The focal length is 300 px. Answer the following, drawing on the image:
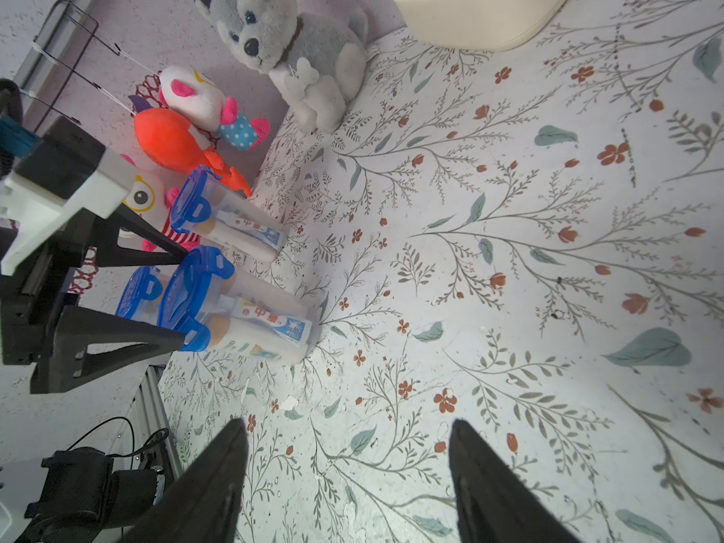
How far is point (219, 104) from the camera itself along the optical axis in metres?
0.566

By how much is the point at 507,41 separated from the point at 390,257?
228 millimetres

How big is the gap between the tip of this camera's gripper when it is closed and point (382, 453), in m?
0.180

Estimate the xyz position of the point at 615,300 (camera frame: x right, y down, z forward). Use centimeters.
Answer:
(15.2, 1.6, 19.1)

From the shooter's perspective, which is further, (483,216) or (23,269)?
(483,216)

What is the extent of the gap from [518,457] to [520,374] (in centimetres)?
4.6

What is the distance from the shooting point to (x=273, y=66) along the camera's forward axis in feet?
1.347

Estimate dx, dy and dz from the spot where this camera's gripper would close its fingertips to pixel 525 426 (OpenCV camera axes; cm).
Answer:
(10.6, 4.2, 10.2)

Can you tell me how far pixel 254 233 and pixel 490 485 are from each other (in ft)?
1.406

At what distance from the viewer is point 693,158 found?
0.191 m

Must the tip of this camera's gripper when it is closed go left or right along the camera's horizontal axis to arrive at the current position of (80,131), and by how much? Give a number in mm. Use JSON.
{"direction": "left", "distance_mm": 156}

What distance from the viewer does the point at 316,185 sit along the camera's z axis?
0.477 m

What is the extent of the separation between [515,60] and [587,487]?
13.07 inches

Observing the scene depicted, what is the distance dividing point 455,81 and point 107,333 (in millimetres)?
397

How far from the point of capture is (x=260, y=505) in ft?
1.035

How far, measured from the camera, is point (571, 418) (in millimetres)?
185

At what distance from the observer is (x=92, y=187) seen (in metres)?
0.168

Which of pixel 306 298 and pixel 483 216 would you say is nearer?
pixel 483 216

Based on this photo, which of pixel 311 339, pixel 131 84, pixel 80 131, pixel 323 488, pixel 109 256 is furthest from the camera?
pixel 131 84

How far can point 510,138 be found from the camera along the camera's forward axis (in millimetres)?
277

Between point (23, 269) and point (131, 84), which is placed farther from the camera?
point (131, 84)

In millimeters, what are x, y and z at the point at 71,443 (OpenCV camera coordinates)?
(-624, 343, 625)

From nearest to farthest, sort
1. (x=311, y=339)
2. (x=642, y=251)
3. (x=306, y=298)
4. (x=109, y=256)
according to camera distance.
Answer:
(x=642, y=251) → (x=109, y=256) → (x=311, y=339) → (x=306, y=298)

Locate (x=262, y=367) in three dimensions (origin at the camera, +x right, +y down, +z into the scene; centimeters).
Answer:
(-13.3, 11.8, 39.9)

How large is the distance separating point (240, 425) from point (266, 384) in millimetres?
311

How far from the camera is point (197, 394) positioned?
489mm

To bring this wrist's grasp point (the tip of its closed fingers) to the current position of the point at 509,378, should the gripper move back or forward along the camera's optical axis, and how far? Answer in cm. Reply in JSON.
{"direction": "forward", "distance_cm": 11.7}
